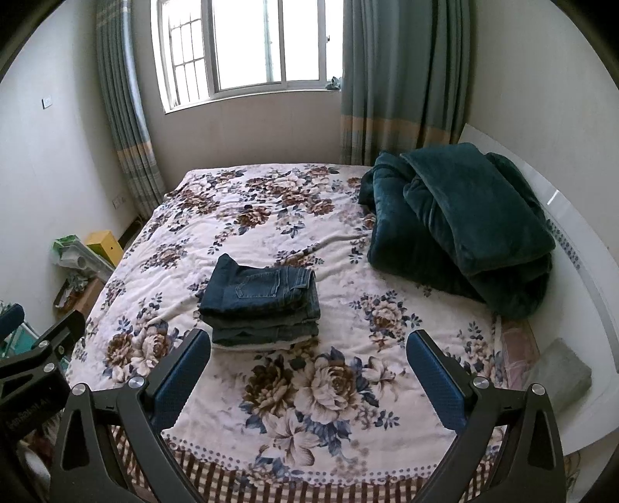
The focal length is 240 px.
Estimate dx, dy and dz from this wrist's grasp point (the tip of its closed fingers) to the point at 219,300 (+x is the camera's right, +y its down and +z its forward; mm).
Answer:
(-243, 70, 487)

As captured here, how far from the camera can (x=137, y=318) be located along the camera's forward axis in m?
0.724

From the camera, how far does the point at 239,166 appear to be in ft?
5.154

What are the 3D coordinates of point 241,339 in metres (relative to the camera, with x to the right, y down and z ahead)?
(-0.188, 0.221, 0.638)

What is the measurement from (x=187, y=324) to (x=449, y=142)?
192.7 cm

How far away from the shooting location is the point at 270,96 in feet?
4.623

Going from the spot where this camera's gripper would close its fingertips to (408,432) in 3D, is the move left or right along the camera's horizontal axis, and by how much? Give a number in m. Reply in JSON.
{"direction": "right", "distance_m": 0.271}

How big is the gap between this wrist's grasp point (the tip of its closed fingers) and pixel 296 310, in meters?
0.503

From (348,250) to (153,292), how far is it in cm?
81.8

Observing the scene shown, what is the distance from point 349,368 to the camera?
63.5cm

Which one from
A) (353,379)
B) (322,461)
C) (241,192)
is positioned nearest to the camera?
(322,461)

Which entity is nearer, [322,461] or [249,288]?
[322,461]

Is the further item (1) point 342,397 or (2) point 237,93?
(2) point 237,93

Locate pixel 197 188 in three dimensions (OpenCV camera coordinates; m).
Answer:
(-0.723, -0.479, 1.393)

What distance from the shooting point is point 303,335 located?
26.02 inches

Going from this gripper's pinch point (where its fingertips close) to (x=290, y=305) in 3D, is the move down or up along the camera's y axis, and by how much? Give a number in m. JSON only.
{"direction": "down", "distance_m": 0.077}

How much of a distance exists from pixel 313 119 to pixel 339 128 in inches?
7.68

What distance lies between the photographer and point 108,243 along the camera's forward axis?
1.368 m

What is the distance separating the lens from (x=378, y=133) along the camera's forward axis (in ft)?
4.786

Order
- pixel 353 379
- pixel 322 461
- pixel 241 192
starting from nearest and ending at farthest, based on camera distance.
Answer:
pixel 322 461
pixel 353 379
pixel 241 192

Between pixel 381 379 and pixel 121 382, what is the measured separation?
0.841 meters

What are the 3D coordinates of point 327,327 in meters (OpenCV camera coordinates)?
(0.062, 0.207, 0.733)

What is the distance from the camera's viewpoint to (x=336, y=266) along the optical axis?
2.969 feet

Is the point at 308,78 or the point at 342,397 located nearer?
the point at 342,397

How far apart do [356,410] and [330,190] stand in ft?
3.517

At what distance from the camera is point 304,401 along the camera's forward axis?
565mm

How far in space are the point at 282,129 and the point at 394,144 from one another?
83.5cm
